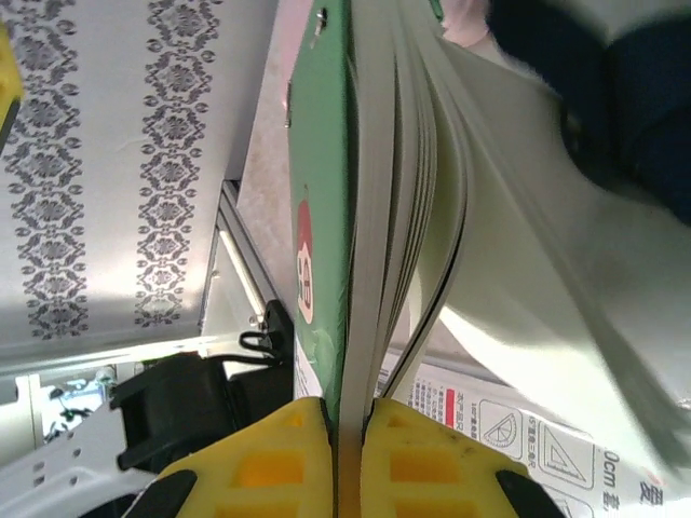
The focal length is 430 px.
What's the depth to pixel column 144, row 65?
44.6 centimetres.
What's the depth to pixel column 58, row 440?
31.1 centimetres.
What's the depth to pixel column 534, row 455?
19.9 centimetres.
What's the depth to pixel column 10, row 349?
59.4 centimetres.
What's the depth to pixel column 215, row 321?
64.8 centimetres.
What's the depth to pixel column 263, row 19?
46.9 centimetres.
